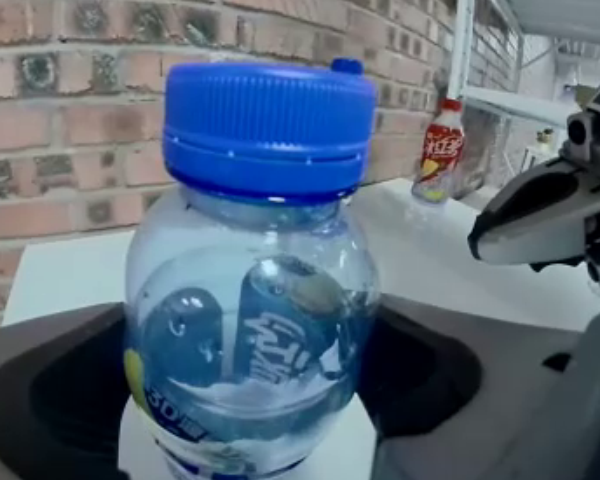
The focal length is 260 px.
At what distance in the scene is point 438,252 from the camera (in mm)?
431

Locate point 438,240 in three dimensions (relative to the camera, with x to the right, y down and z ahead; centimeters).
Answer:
(24.3, 0.8, 46.4)

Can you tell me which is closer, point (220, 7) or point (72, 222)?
point (220, 7)

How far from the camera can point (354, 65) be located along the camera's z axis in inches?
8.64

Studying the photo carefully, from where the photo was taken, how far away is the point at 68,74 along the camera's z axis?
0.18m

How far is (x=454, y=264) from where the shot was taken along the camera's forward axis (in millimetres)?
408

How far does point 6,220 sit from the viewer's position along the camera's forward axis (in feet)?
0.69

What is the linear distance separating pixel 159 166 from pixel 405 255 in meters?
0.38

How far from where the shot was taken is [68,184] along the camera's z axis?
24.3cm

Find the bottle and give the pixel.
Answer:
(252,306)

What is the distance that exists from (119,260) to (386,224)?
424 millimetres

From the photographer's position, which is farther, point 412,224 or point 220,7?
point 412,224

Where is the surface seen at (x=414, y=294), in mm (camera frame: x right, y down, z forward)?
(143, 71, 341)

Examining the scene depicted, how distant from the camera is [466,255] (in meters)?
0.43

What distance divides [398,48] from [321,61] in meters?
0.24

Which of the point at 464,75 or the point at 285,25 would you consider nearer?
the point at 285,25

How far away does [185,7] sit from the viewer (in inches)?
8.43

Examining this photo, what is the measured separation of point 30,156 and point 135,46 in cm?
18.5
